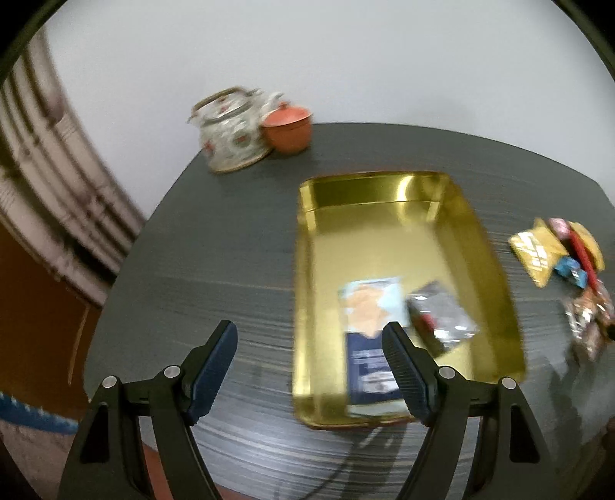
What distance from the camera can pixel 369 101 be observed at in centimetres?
37.6

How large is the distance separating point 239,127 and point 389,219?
0.877ft

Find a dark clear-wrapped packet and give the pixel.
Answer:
[442, 319]

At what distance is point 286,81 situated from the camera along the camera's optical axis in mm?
367

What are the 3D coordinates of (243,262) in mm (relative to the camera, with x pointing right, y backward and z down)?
(-71, -258, 3)

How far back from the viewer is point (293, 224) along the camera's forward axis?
280 millimetres

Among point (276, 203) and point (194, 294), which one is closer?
point (194, 294)

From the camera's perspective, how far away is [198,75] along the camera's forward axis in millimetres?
353

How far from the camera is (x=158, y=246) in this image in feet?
0.992

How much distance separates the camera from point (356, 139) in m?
0.378

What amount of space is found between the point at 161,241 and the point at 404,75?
1.662 feet

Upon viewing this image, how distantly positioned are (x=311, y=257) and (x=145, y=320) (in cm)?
21.5

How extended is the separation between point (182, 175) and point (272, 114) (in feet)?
0.736

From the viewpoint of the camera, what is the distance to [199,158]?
440mm

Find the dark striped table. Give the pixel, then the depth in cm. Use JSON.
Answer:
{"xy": [215, 246], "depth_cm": 28.0}

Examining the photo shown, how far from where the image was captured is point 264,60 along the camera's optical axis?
1.078 feet

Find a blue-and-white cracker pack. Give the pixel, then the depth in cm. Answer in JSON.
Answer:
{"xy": [371, 346], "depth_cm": 16.8}

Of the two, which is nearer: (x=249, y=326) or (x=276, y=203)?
(x=249, y=326)

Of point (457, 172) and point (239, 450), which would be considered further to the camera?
point (457, 172)

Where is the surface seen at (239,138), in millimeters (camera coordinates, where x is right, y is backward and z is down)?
(-109, -333, -194)
